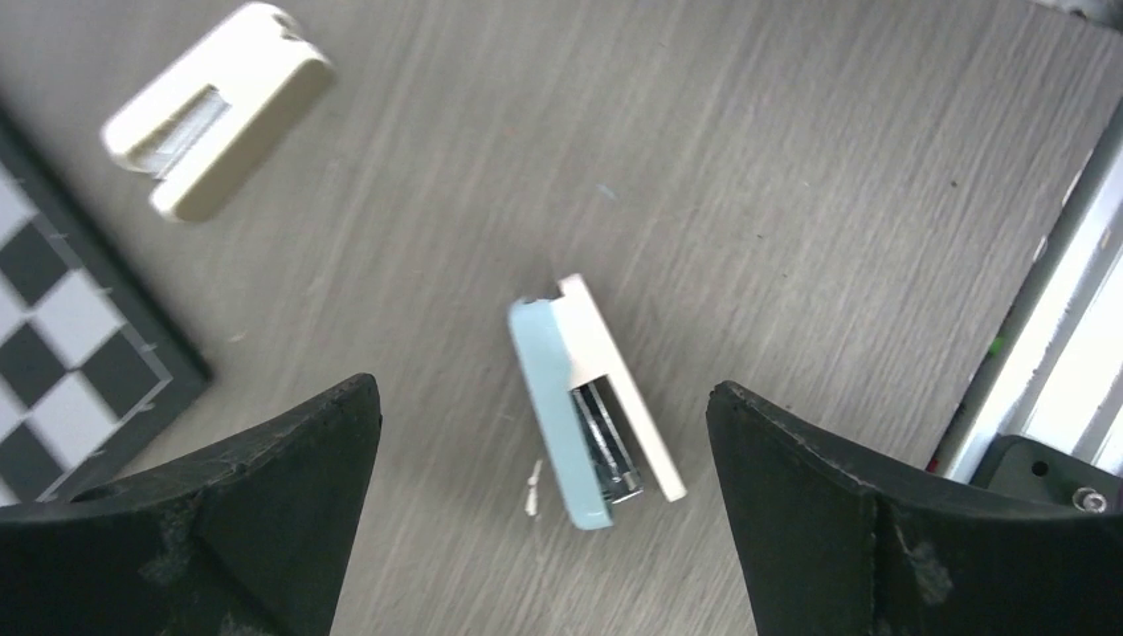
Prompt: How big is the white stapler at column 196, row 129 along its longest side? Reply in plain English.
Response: 0.096 metres.

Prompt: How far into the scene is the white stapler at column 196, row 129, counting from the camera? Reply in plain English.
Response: Around 0.258 metres.

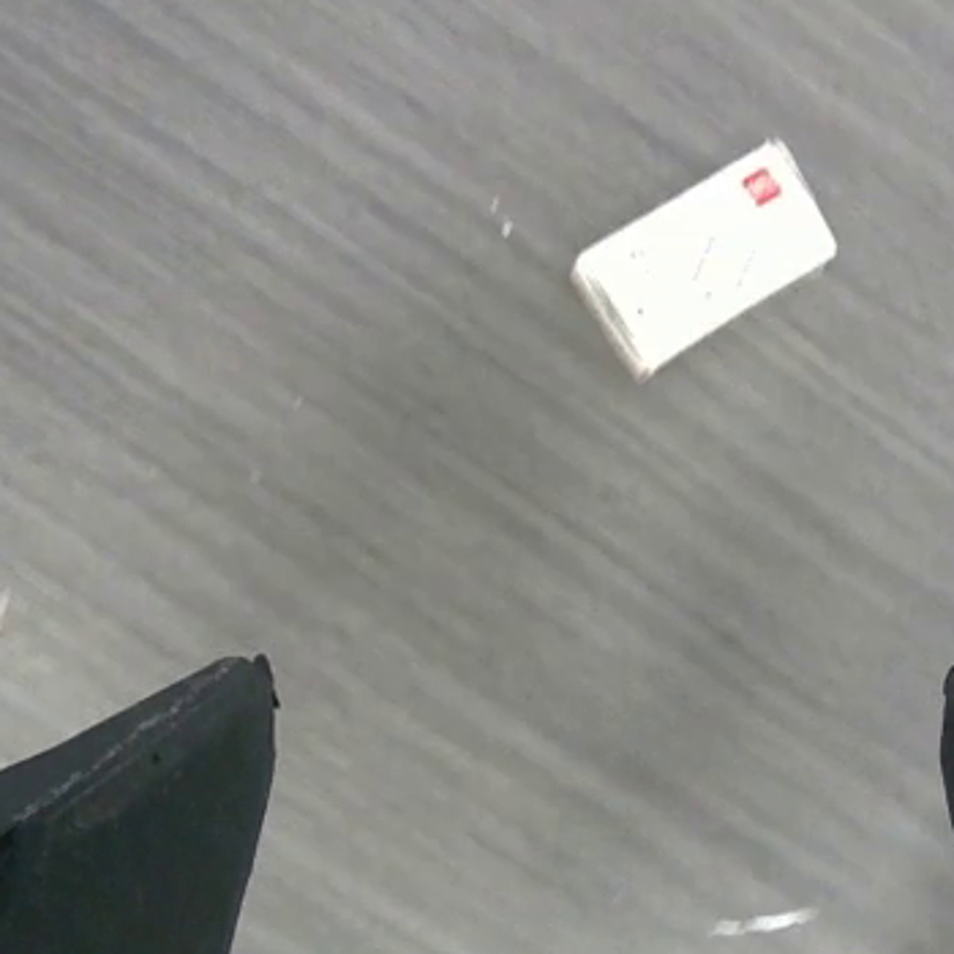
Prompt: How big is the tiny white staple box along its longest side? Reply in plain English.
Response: 0.057 metres.

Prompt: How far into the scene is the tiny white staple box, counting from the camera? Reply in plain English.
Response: Around 0.274 metres.

